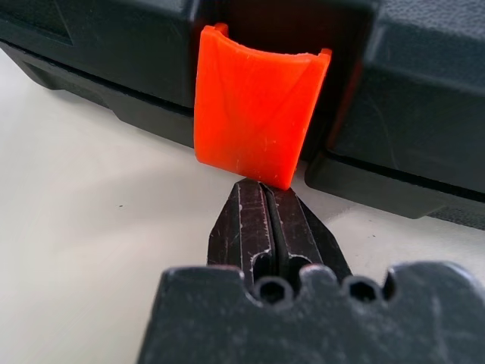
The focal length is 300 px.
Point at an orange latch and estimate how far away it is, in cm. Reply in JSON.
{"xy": [258, 114], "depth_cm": 6.6}
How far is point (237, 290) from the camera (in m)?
0.046
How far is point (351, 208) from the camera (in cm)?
9.8
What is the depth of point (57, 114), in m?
0.122
